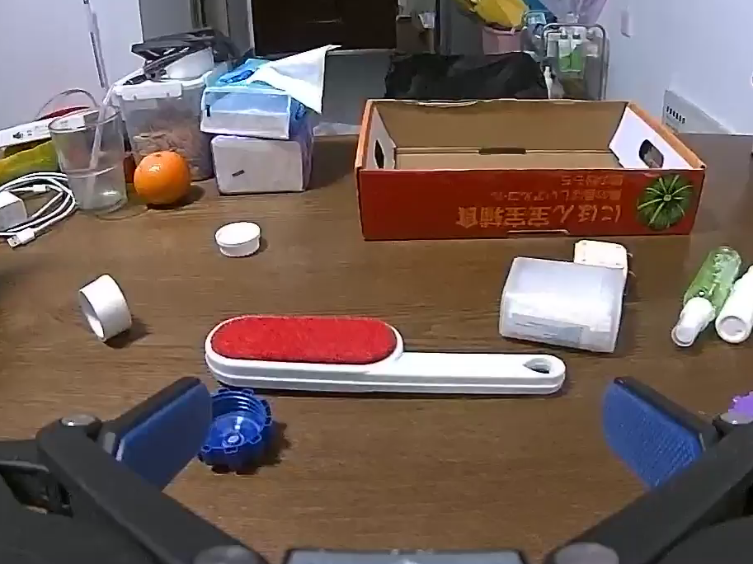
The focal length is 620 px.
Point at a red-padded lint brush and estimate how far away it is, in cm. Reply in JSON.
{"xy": [363, 354], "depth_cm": 37.6}
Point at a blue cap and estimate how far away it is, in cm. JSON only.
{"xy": [237, 432], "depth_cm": 33.9}
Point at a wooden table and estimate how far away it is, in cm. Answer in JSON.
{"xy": [412, 473], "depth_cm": 32.5}
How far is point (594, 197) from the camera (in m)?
0.538
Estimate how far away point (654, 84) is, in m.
1.767
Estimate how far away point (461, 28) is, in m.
3.105
